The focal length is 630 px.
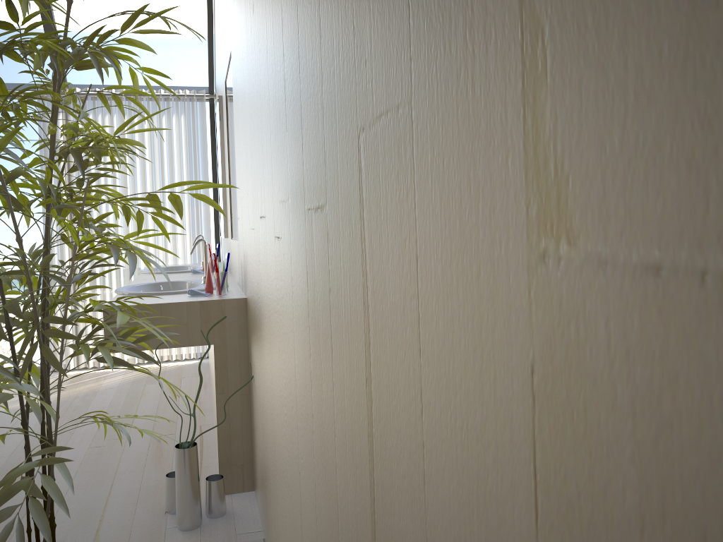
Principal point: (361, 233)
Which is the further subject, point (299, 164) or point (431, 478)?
point (299, 164)

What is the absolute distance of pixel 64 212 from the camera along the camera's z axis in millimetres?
1296

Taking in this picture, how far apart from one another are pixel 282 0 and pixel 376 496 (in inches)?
36.5

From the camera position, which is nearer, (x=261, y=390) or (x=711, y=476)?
(x=711, y=476)

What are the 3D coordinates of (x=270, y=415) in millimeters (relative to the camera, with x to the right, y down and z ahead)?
(-258, 514, 1765)

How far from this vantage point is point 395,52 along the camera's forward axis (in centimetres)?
56

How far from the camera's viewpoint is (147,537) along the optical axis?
7.06ft

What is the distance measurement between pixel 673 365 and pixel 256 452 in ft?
7.38

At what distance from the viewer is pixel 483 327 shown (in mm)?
405

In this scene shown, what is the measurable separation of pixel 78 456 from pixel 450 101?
3.07m

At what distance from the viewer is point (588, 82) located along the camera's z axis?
29 centimetres

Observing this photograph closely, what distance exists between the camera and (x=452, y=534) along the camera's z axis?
47 centimetres

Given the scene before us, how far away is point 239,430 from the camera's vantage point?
247 centimetres

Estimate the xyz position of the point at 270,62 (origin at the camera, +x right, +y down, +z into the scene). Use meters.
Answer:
(-0.21, -0.39, 1.42)

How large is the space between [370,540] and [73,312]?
0.82 m

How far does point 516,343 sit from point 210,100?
16.0 ft

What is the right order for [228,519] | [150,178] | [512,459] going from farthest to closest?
[150,178] → [228,519] → [512,459]

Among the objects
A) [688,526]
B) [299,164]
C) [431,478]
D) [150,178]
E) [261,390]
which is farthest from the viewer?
[150,178]

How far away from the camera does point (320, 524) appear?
103 cm

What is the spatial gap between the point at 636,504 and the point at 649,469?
0.07ft

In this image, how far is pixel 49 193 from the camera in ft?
4.24

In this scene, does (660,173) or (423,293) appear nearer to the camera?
(660,173)

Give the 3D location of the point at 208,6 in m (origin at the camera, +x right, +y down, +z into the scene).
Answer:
(-1.08, -1.61, 4.42)
